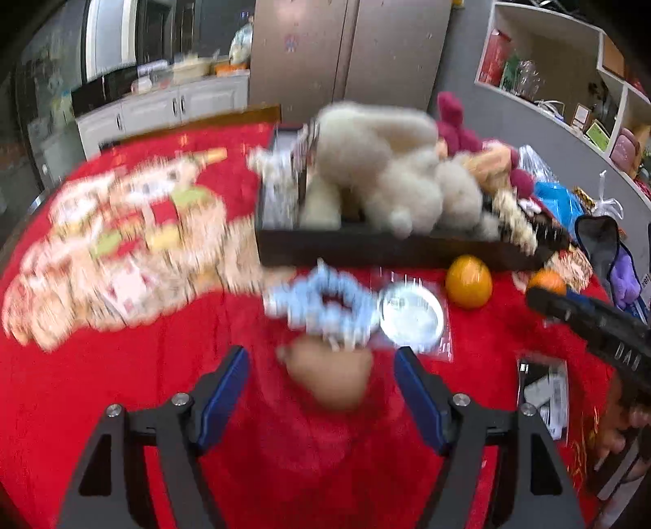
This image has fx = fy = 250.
<question>How far is the surface at <213, 293> to the surface at <203, 357>?</question>
<answer>1.7 inches</answer>
<question>Find any bag. Give the pixel, then the depth in inches.</question>
<answer><413, 315>, 6.2 inches</answer>
<question>depth from camera for the surface at <193, 173></question>
<answer>9.8 inches</answer>
